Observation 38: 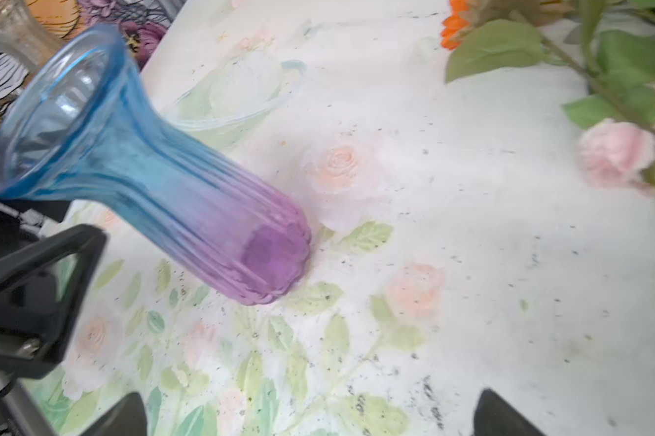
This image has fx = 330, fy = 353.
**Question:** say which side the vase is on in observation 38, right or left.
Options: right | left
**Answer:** left

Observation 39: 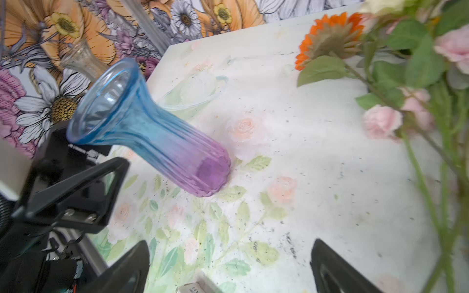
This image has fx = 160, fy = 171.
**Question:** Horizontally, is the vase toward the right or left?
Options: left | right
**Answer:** left

